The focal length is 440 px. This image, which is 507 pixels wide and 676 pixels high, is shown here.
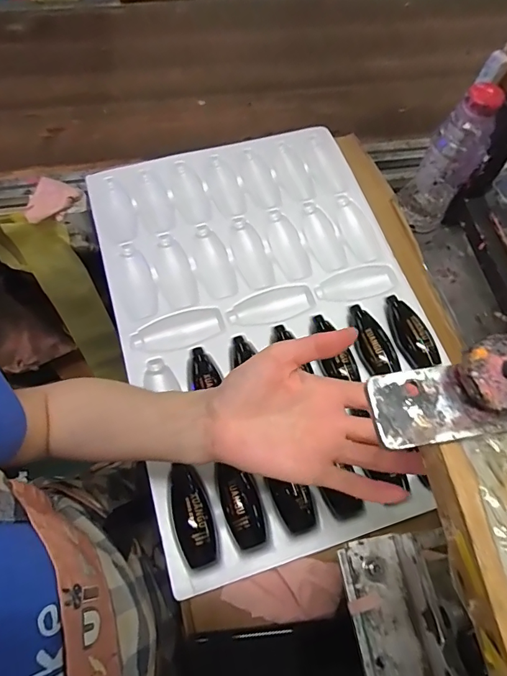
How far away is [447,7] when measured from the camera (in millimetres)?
996

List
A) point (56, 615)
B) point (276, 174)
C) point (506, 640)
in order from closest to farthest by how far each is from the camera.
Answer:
point (506, 640), point (56, 615), point (276, 174)

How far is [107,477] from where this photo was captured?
639 millimetres

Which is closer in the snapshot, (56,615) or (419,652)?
(56,615)

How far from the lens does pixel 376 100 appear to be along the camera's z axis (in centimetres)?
84.3

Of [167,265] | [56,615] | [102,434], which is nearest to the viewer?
[56,615]

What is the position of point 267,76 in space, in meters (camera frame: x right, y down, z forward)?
(0.027, -0.502, 0.837)

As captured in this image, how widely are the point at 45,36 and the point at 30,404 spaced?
2.925ft

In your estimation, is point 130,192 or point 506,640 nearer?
point 506,640

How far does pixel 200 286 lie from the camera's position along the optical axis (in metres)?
0.547

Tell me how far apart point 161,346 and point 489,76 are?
0.486m

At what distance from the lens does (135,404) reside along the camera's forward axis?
344 millimetres

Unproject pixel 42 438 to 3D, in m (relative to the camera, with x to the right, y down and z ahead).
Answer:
(-0.175, 0.084, 0.362)

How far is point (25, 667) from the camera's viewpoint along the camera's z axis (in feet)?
0.772

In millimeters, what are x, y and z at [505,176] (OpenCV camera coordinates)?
(339, -218, 586)

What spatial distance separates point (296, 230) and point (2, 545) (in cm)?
47.8

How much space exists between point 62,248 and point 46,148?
0.179 metres

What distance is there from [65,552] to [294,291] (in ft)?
1.248

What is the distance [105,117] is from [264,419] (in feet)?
2.408

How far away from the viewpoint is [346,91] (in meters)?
0.836

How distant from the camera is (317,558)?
43.1cm

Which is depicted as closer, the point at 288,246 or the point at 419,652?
the point at 419,652

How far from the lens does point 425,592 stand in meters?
0.273
